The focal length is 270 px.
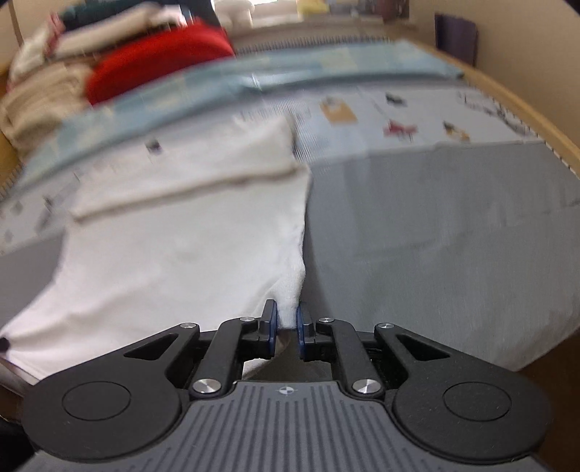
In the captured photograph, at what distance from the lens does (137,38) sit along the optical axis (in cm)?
69.9

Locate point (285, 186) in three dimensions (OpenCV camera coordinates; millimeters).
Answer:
(-5, -88, 414)

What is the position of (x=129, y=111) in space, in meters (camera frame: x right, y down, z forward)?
(-0.572, -0.475, 0.772)

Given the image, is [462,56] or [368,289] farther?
[462,56]

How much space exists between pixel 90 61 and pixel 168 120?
59.5cm

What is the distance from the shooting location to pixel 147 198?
0.449 meters

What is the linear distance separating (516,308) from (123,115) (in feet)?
3.770

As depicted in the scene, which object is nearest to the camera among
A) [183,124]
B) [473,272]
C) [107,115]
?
[473,272]

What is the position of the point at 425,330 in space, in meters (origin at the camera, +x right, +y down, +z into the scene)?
(0.141, 0.090, 0.243)

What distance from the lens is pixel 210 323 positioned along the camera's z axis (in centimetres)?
28.4

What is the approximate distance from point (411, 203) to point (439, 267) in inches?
4.34

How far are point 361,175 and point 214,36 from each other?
0.854 m

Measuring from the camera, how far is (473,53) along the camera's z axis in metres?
0.872

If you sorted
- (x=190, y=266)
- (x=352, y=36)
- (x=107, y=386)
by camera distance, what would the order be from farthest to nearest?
(x=352, y=36) > (x=190, y=266) > (x=107, y=386)

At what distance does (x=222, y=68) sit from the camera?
30.43 inches

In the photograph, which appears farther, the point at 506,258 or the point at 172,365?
the point at 506,258

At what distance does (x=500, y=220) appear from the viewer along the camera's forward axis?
311 mm

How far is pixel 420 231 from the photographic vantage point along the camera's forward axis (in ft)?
1.062

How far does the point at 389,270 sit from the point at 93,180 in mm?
682

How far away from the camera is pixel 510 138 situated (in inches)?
17.39

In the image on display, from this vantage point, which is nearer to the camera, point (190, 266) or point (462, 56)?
point (190, 266)

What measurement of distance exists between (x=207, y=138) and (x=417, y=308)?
0.541 metres

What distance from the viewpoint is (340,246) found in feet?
1.075
